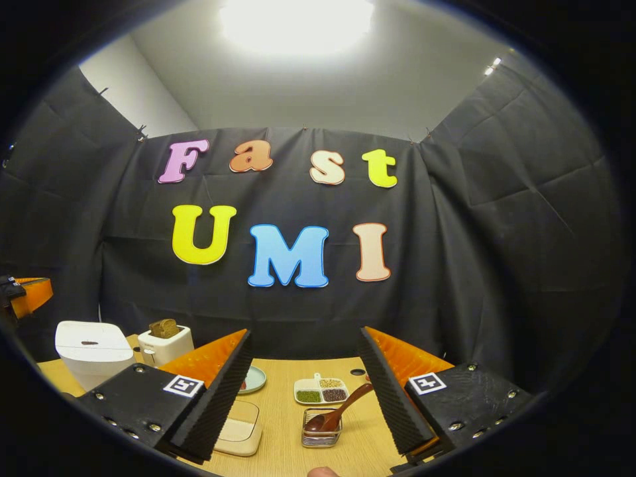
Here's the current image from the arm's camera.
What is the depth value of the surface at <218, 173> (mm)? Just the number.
978
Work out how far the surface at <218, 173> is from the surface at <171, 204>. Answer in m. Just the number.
0.314
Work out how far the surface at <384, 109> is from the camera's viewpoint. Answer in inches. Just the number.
74.7
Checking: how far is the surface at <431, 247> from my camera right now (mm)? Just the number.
939
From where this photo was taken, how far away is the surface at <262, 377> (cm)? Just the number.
53.8
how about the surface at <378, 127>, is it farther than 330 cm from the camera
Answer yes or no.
No
